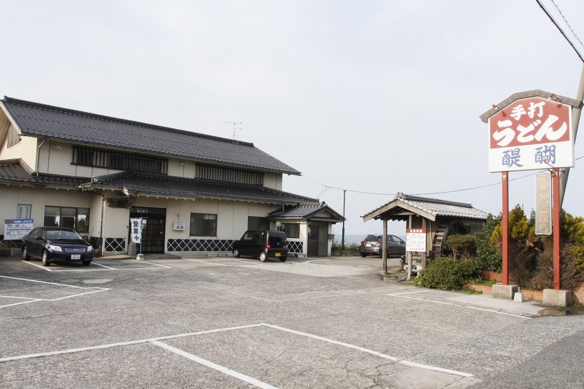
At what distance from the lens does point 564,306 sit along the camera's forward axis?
1086 centimetres

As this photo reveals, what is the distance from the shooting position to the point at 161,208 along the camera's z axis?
22938 millimetres

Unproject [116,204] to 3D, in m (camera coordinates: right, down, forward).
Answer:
(-8.42, 0.47, 20.95)

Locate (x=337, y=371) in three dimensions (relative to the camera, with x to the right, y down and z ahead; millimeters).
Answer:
(572, 2245, 5547)

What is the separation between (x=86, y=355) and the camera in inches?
225

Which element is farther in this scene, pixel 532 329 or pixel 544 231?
pixel 544 231

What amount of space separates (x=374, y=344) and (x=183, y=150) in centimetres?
2125

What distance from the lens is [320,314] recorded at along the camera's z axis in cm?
930

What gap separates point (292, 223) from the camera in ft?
88.5

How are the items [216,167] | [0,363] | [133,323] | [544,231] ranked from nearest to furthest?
[0,363], [133,323], [544,231], [216,167]

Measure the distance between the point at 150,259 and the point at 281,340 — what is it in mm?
14951

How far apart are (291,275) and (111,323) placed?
9.32 metres

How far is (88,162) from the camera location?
2197cm

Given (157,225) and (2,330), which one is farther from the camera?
(157,225)

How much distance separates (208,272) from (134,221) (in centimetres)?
597

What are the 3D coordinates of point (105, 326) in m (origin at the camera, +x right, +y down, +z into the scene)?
(-3.14, 2.23, 7.36)

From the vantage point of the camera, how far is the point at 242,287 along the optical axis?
506 inches

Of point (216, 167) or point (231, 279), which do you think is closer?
point (231, 279)

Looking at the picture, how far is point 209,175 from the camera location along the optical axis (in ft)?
88.1

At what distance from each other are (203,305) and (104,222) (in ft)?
42.1

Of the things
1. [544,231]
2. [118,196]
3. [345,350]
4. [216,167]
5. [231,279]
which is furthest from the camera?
[216,167]

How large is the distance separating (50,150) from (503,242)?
1964 centimetres

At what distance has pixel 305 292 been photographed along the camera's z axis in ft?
40.9
